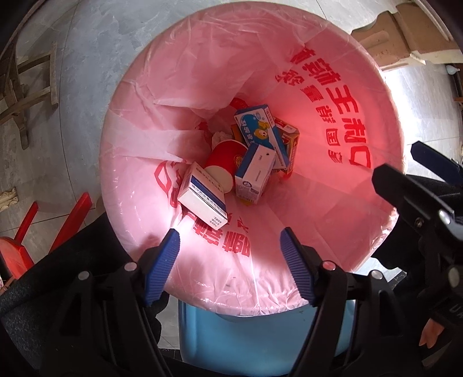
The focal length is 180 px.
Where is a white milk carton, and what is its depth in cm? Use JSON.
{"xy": [254, 173], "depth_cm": 24.6}
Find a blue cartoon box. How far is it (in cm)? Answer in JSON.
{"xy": [258, 130], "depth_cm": 26.4}
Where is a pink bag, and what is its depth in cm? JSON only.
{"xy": [333, 121], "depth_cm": 18.3}
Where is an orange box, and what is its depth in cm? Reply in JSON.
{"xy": [290, 145], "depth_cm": 26.3}
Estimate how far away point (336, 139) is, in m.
0.189
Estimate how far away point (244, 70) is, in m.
0.153
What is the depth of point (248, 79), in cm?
17.9
